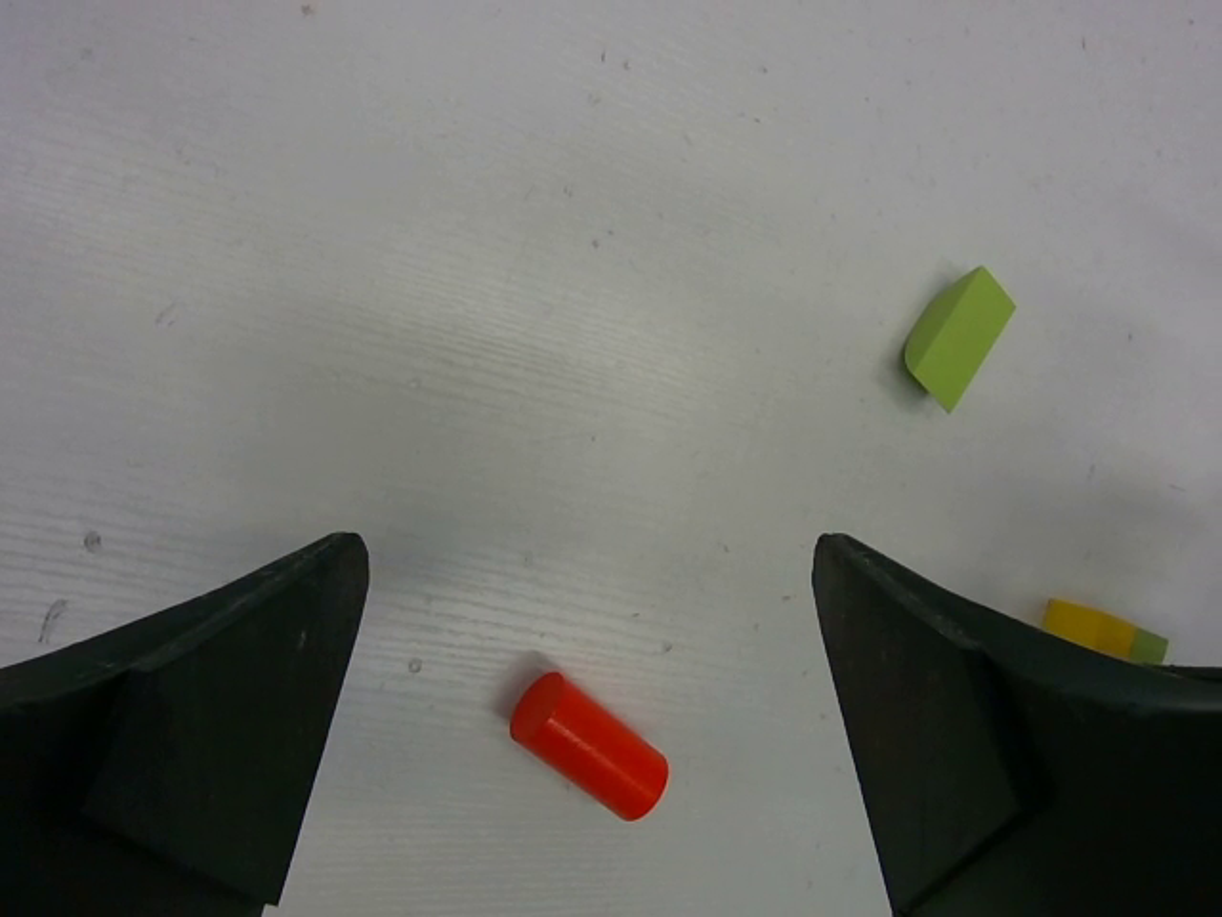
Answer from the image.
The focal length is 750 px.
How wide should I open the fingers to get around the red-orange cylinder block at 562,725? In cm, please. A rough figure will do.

2

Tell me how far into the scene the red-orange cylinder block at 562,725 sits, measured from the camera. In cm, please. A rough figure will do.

22

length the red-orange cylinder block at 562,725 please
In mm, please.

53

